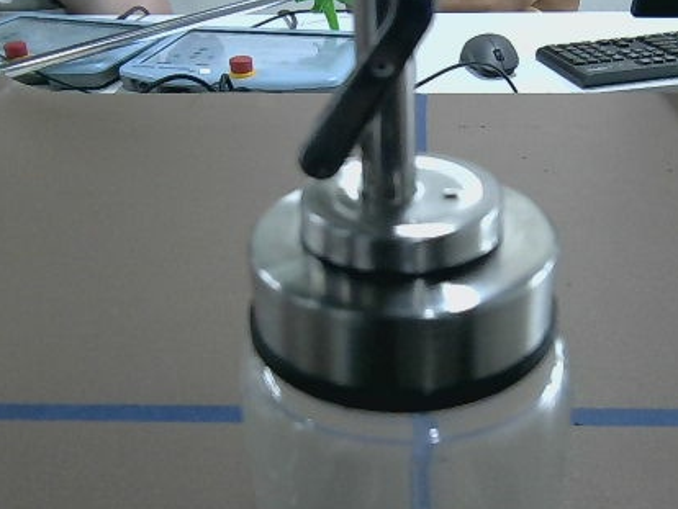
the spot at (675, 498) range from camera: 0.277 metres
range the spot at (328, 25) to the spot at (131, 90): 0.310 metres
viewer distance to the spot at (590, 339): 0.360 metres
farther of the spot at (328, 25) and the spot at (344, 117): the spot at (328, 25)
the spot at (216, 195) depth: 0.507 metres
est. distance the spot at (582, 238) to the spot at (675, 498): 0.195 metres
